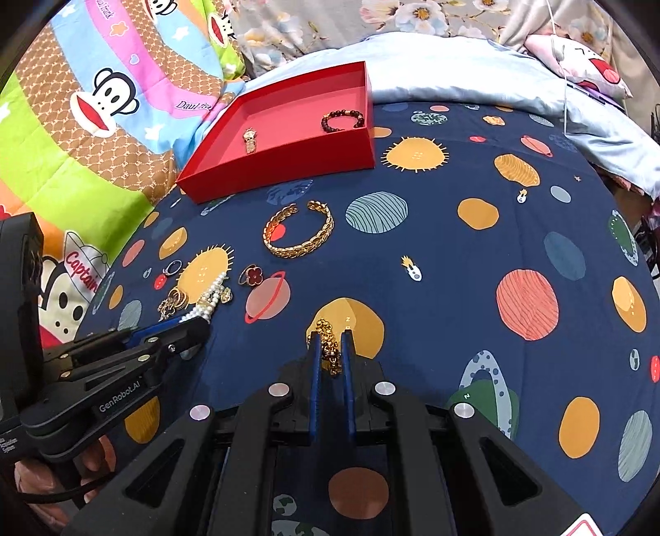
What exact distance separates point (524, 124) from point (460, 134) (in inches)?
5.47

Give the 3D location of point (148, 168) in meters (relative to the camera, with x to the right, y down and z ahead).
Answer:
(-0.377, -0.224, 0.390)

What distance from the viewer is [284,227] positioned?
0.705 ft

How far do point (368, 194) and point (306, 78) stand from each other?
297 mm

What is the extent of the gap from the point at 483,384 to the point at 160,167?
58.4cm

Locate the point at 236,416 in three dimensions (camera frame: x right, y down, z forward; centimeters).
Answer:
(-2.8, 4.2, 6.5)

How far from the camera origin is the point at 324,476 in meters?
0.100

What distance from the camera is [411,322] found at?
0.137 m

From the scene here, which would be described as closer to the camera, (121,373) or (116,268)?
(121,373)

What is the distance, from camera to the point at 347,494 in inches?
3.61

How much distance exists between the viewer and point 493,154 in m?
0.207

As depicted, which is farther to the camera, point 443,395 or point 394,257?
point 394,257

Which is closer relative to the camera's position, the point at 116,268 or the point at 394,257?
the point at 394,257

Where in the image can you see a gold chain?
(328, 336)

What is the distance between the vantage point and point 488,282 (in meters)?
0.135

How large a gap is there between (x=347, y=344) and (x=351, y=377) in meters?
0.022

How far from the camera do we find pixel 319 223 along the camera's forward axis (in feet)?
0.672

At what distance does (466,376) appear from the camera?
110 mm
